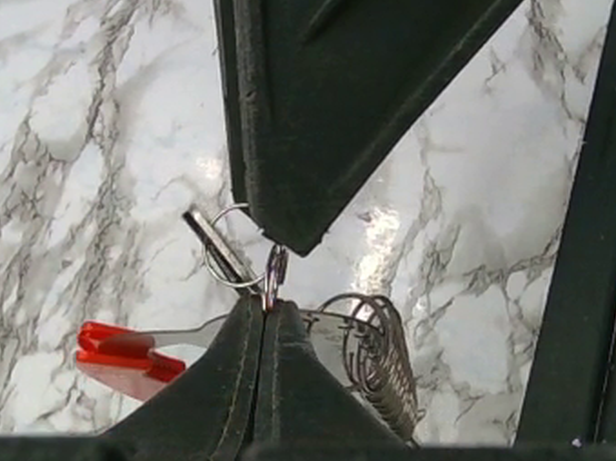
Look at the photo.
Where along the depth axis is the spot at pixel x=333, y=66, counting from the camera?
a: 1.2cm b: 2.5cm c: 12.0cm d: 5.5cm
c
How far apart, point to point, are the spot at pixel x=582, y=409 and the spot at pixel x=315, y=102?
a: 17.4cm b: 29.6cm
b
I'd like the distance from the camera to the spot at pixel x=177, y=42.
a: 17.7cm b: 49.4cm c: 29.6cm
b
